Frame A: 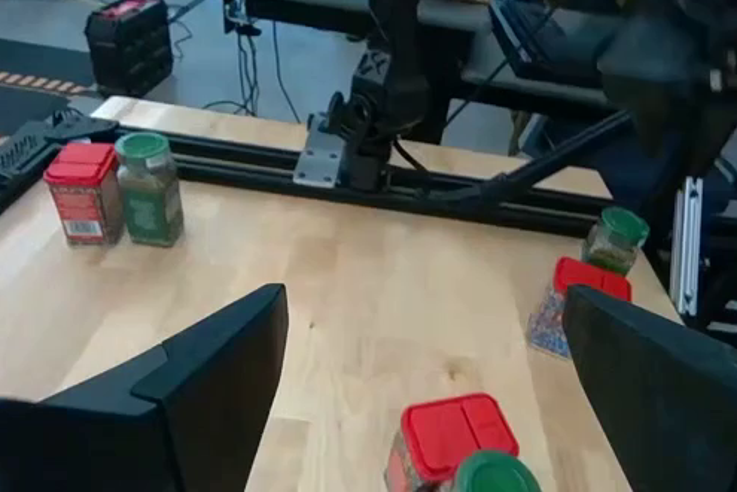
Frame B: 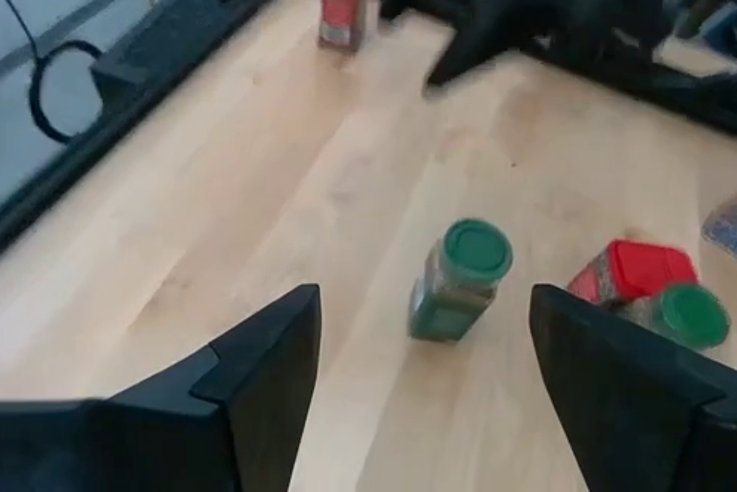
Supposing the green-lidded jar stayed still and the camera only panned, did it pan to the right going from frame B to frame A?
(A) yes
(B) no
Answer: A
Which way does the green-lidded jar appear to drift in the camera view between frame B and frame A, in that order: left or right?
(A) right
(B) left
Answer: B
